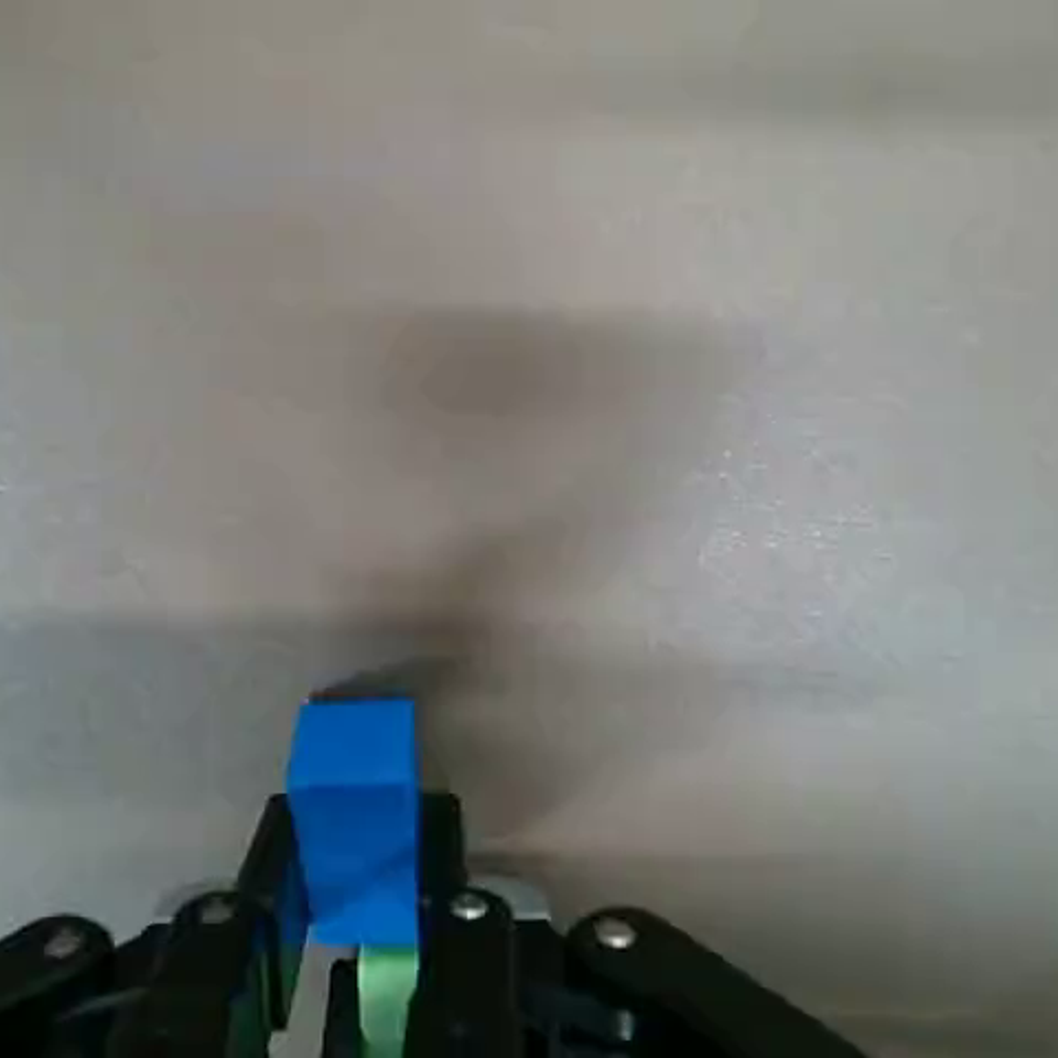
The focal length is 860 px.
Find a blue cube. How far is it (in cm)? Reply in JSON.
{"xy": [355, 805], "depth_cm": 12.3}
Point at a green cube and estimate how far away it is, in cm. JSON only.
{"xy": [382, 992], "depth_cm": 13.8}
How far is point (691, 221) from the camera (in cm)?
10.8
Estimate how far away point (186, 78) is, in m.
0.103
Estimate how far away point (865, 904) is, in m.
0.159
